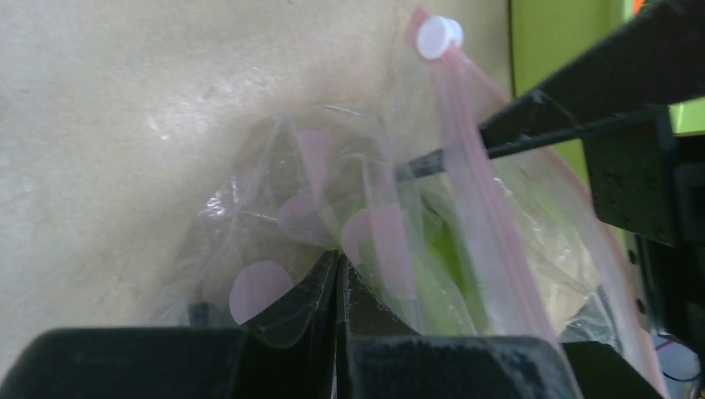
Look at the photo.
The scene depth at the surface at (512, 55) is 9.9in.
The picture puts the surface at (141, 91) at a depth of 5.2in.
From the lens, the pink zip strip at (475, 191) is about 4.2in away.
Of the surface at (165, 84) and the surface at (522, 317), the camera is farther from the surface at (165, 84).
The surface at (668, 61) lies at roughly 3.1in from the camera.
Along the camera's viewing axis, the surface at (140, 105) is 5.2in out.
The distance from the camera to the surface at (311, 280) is 4.3in.
